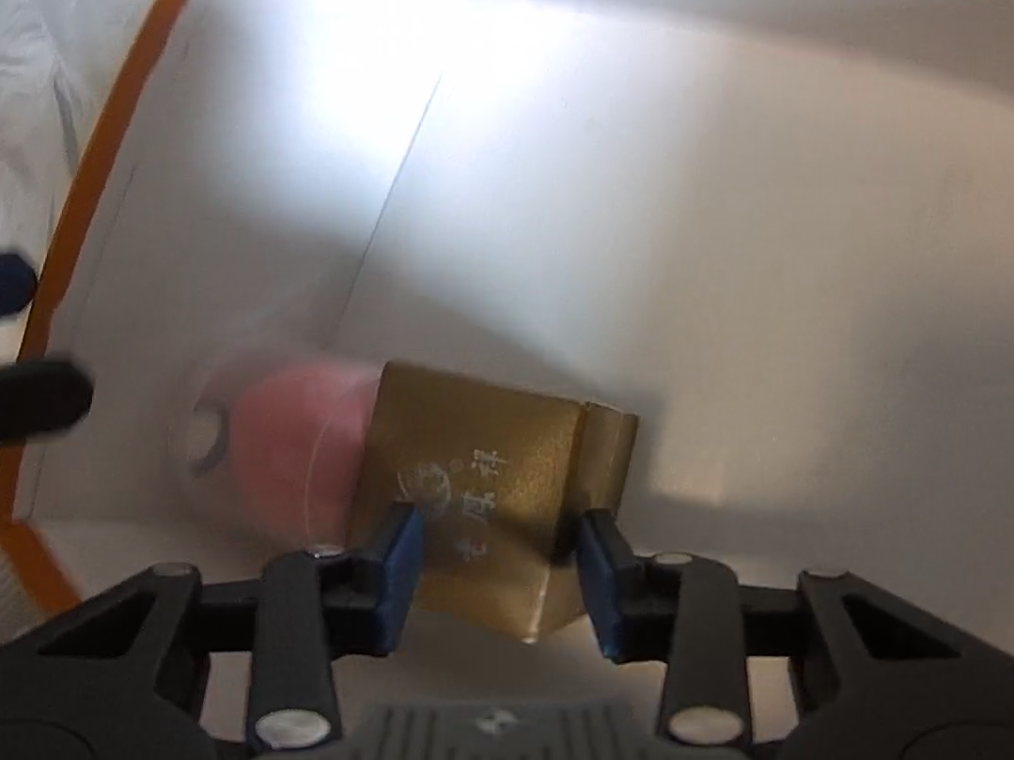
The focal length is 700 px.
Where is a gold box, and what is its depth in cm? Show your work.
Position in the image: (500, 469)
Edges: (458, 615), (512, 389)
Size in pixels = √((512 - 458)² + (615 - 389)²) = 232 px
Real size ≈ 4.5 cm
Depth = focal length · real size / size in pixels = 700 · 4.5 / 232 = 13.6 cm
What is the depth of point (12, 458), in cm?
13.4
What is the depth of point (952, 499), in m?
0.136
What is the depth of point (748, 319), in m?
0.165
